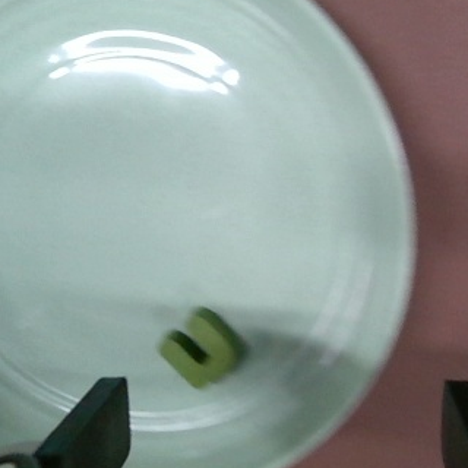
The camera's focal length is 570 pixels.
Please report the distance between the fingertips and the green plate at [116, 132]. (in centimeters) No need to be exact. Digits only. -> 11
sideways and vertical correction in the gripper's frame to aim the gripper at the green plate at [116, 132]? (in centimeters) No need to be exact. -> left by 6 and up by 8
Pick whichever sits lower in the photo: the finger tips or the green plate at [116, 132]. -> the finger tips
